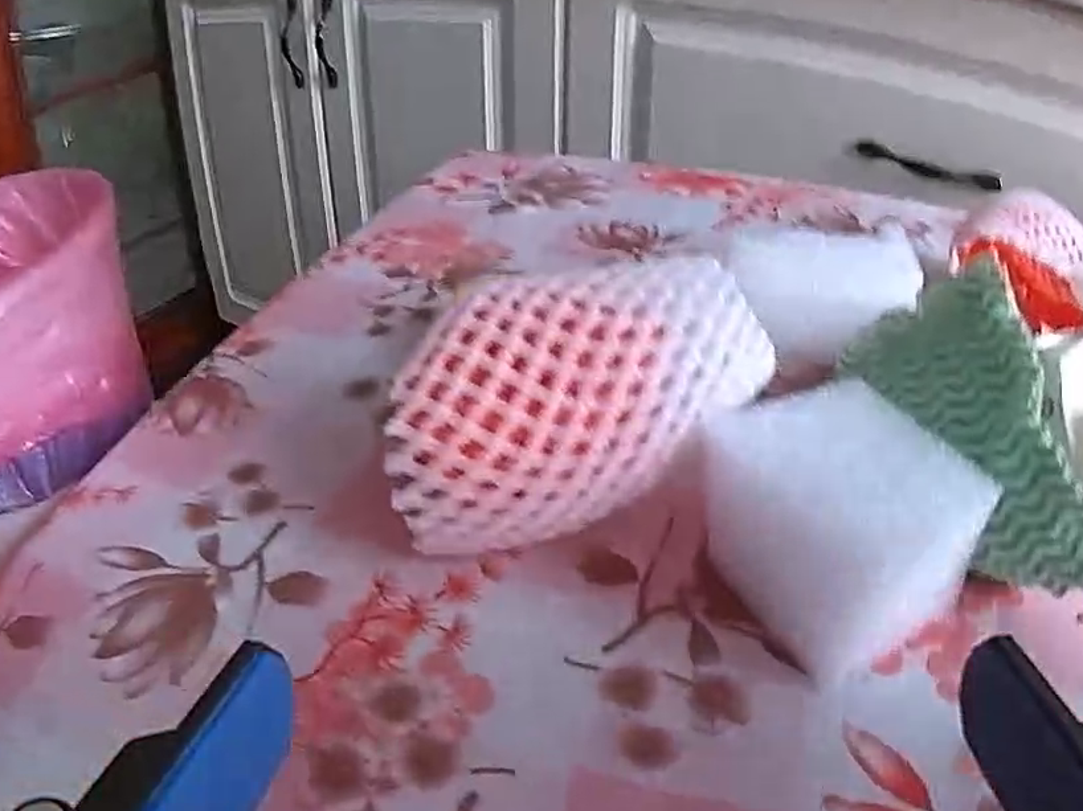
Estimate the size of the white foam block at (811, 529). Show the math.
Actual span ≈ 7.2 cm
Edge pixels: (740, 595), (922, 428)
Span in the image = √((922 - 740)² + (595 - 428)²) = 247 px
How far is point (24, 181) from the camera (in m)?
0.37
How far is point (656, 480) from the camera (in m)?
0.24
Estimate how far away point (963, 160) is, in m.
0.62
